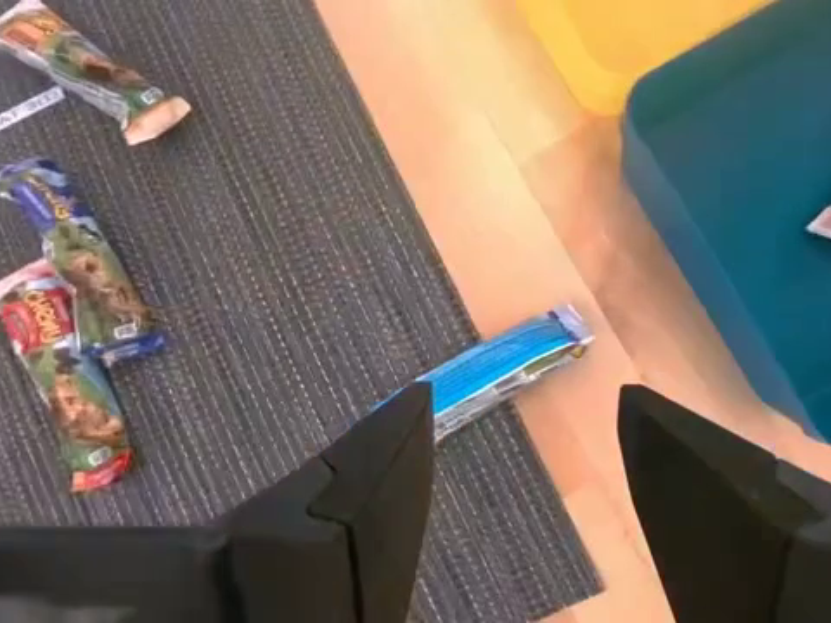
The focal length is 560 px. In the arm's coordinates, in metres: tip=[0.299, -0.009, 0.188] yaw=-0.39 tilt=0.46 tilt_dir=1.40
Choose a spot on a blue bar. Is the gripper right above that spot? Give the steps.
Blue bar: at (489, 374)
Where the gripper would land: (531, 380)
Error right in the picture ≈ -0.020 m
Error up in the picture ≈ 0.002 m
Picture right, in the arm's axes = (cos(yaw), sin(yaw)) = (cos(-0.39), sin(-0.39)) = (0.925, -0.380)
Picture up, in the arm's axes = (-sin(yaw), cos(yaw)) = (0.380, 0.925)
Move = error right · picture right + error up · picture up = -0.020 · (0.925, -0.380) + 0.002 · (0.380, 0.925) = (-0.018, 0.009) m
Target = tip + move = (0.299, -0.009) + (-0.018, 0.009) = (0.281, 0.000) m
Length of the move = √((-0.018)² + 0.009²) = 0.02012 m
Lined up (within 0.02 m)? 0.02012 ≥ 0.02, so no
